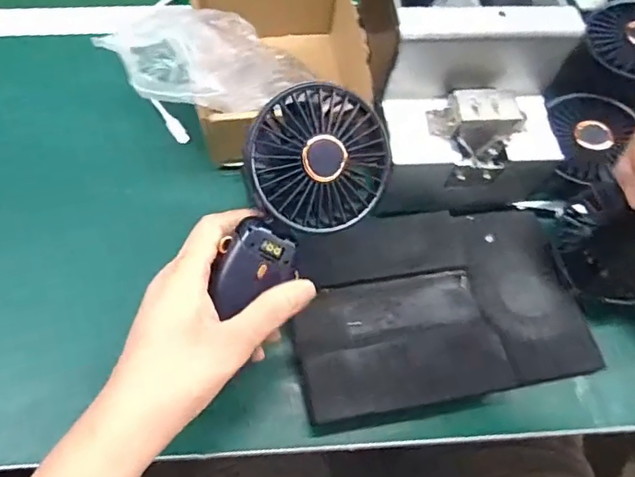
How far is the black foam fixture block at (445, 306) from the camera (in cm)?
37.6
